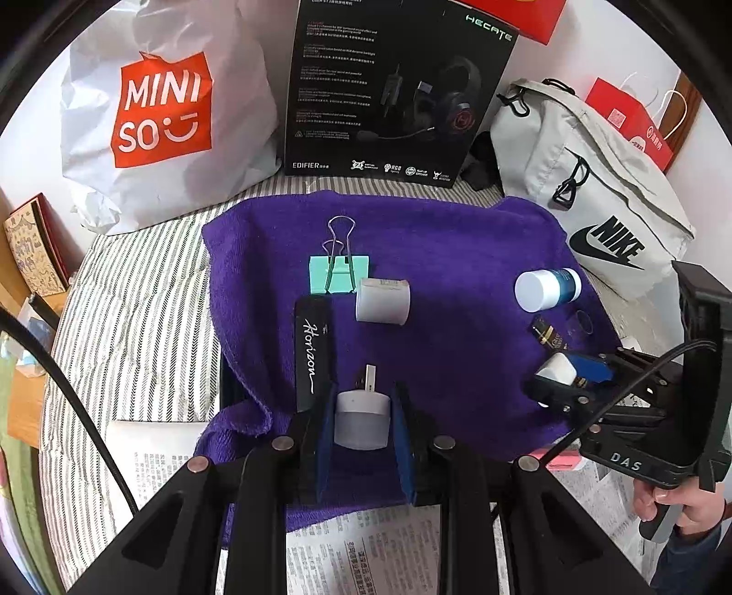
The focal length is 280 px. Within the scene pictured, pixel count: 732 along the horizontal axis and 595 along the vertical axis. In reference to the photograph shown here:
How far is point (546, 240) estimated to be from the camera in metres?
0.259

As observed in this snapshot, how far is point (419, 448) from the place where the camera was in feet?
0.255

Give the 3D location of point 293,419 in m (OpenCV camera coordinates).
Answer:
(-0.024, 0.036, 0.093)

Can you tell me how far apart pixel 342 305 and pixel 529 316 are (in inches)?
6.57

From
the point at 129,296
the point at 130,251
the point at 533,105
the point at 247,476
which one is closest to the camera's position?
the point at 247,476

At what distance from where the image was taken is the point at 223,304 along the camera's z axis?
146 millimetres

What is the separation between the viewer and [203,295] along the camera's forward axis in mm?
187

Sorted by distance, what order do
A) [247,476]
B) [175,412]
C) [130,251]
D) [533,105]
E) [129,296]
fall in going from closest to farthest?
1. [247,476]
2. [175,412]
3. [129,296]
4. [130,251]
5. [533,105]

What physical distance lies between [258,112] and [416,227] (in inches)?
6.98

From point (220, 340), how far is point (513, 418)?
195 mm

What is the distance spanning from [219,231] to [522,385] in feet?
0.829

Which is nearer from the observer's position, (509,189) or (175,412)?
(175,412)

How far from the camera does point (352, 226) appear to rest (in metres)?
0.218

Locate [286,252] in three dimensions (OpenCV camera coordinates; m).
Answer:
(-0.057, -0.050, 0.204)

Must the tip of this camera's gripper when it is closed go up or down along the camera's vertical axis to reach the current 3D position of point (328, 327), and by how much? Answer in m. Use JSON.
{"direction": "up", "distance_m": 0.029}

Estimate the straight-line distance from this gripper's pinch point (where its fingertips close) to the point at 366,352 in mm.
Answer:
51

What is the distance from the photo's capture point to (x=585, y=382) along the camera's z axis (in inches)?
7.09

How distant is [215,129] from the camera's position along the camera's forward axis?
5.98 inches

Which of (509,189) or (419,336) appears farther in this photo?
(509,189)

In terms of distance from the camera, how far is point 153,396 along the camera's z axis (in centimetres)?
14.2

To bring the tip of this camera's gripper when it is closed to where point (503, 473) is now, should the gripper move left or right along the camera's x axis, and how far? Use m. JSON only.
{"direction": "right", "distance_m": 0.044}

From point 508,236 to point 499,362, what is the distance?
14.6cm

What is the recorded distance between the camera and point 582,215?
242 mm

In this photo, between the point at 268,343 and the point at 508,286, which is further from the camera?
the point at 508,286

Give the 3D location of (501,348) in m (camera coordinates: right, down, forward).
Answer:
(0.108, 0.023, 0.199)

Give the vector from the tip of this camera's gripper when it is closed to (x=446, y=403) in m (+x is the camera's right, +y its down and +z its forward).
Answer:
(0.055, 0.020, 0.040)

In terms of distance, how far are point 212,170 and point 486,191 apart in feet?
1.142
